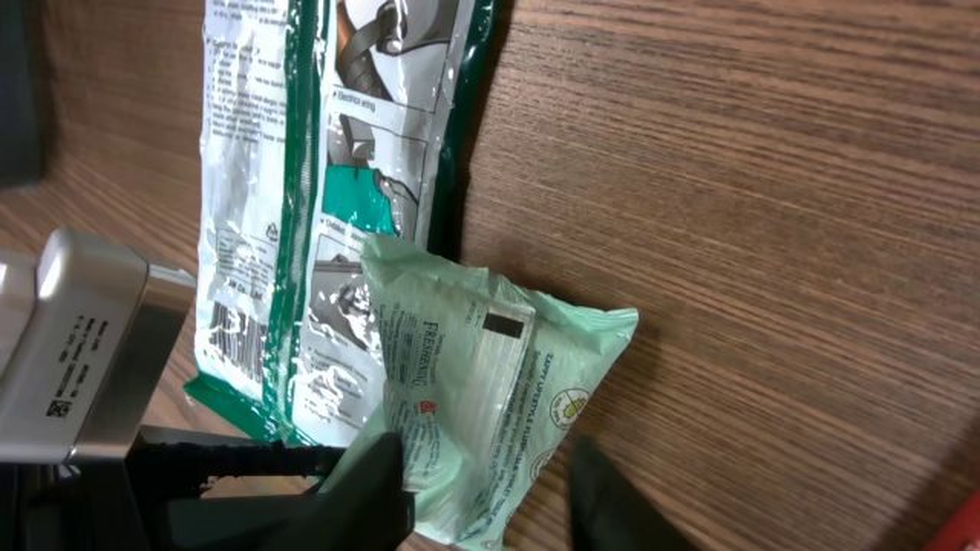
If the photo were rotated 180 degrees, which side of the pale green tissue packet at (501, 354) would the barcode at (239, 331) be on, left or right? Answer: right
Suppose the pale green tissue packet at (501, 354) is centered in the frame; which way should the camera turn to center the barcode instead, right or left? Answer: left
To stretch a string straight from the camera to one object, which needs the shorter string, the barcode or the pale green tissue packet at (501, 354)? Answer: the pale green tissue packet
